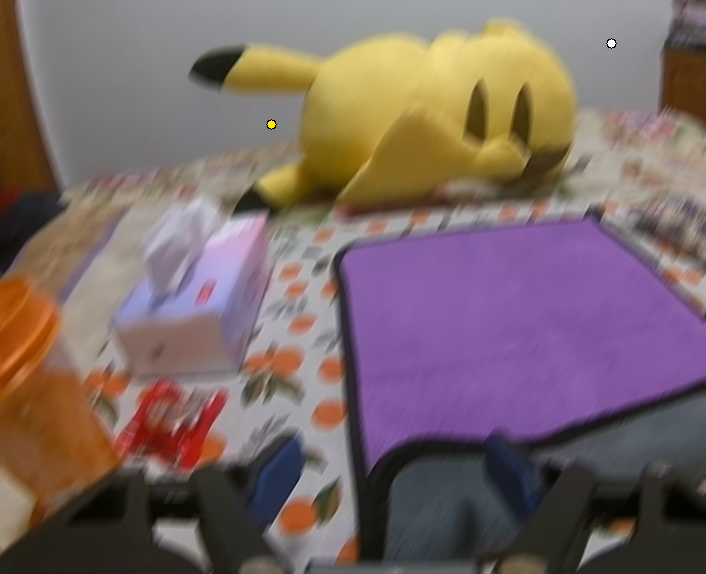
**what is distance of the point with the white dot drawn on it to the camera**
135.8 centimeters.

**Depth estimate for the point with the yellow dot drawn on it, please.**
The camera is 154.9 centimeters from the point with the yellow dot drawn on it.

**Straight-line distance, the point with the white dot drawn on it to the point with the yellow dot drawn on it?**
~138.3 centimeters

